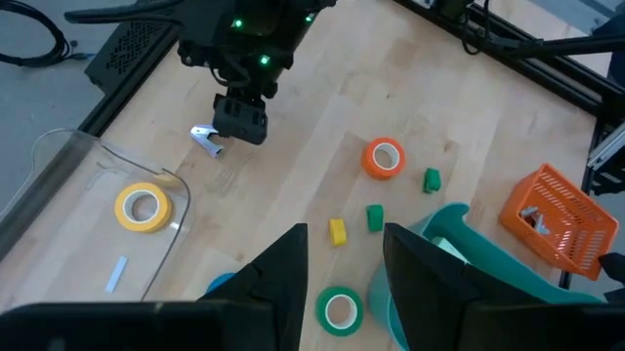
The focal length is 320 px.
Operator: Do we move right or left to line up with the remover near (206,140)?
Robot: left
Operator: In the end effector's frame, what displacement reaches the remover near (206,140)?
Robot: Left: 6.4 inches; down: 1.8 inches; forward: 13.3 inches
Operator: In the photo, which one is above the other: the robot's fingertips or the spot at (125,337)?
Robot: The robot's fingertips
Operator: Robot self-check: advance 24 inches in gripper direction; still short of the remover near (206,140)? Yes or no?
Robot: No
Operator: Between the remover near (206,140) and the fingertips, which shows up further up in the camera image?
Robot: The remover near (206,140)
